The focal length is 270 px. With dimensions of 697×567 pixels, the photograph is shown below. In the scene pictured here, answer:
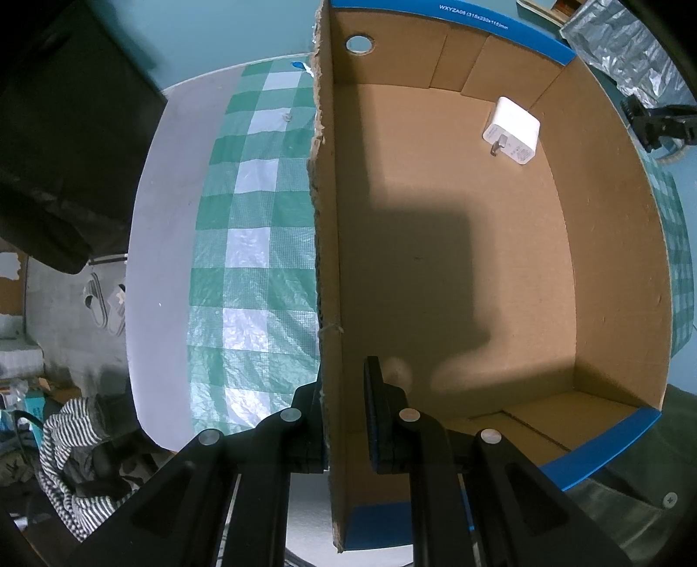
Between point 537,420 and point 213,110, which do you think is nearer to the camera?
point 537,420

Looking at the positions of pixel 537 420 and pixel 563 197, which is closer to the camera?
pixel 537 420

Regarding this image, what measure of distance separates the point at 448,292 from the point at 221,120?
24.9 centimetres

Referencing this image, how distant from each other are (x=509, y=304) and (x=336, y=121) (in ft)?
0.667

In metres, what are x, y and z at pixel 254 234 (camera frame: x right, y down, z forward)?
(-0.068, -0.043, 0.184)

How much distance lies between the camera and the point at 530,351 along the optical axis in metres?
0.178

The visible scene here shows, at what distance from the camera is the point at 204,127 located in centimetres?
19.2

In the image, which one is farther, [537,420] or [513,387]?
[513,387]

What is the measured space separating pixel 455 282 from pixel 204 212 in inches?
7.89

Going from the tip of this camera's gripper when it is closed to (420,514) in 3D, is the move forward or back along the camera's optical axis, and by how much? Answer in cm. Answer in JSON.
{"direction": "back", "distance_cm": 8.7}

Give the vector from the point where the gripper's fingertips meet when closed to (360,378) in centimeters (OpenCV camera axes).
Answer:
(0.9, 2.3, 4.5)

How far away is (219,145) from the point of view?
0.190m

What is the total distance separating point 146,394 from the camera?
174 millimetres

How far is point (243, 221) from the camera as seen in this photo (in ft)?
0.606

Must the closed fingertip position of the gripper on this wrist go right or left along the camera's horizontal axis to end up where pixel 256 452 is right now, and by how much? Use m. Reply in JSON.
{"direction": "left", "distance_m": 0.024}

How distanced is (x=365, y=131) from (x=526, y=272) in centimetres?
17.4

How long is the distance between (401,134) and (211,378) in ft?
0.801

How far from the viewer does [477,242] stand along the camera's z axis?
0.184 metres

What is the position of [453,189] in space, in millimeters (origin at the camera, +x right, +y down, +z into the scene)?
(83, -81, 187)

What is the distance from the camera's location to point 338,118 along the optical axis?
19.0 centimetres

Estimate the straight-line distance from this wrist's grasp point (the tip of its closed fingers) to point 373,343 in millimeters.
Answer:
50

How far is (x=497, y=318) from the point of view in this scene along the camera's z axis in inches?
7.07

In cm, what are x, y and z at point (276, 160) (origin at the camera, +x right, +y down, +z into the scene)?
(-5.6, -10.5, 18.9)

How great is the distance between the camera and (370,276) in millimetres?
181

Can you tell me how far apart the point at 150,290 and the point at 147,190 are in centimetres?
9.8
